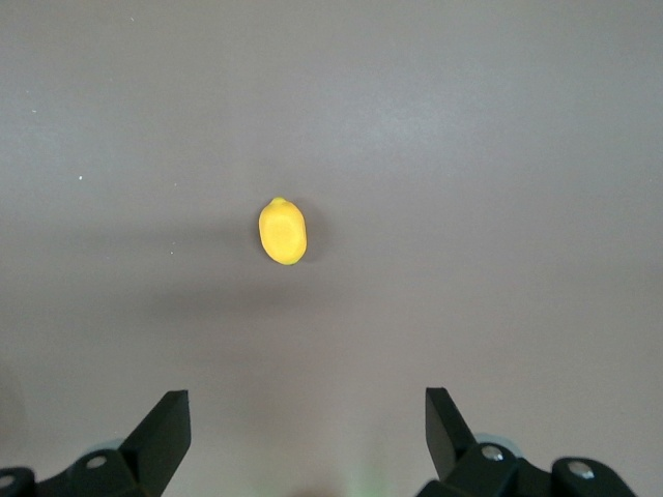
<question>In the real world, how wide is the lemon at pixel (282, 227)? Report lengths in cm.</question>
<answer>5.9 cm</answer>
<question>Please tell me the depth of the lemon at pixel (282, 227) as seen from the camera. Report lengths in cm.</question>
<answer>51.6 cm</answer>
<question>Please estimate the real-world length of the lemon at pixel (282, 227), taking its longest visible dimension. Report lengths in cm.</question>
<answer>8.6 cm</answer>
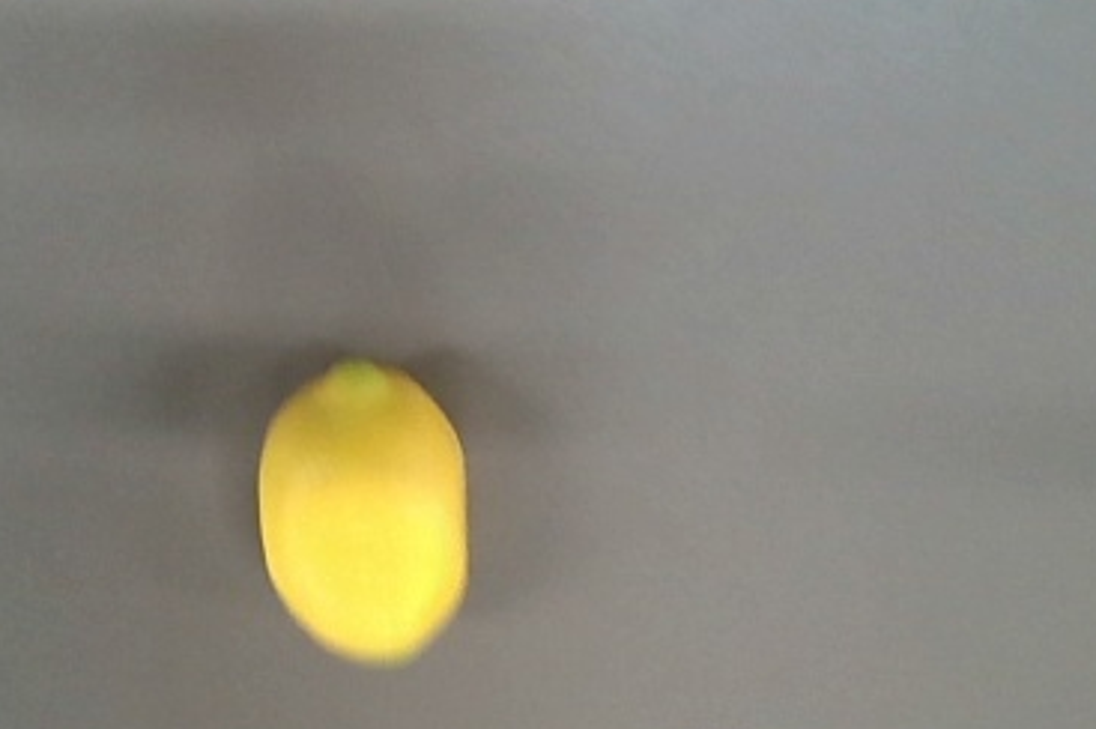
<question>Please tell me the depth of the lemon at pixel (365, 470) as seen from the camera. Report lengths in cm.</question>
<answer>31.9 cm</answer>
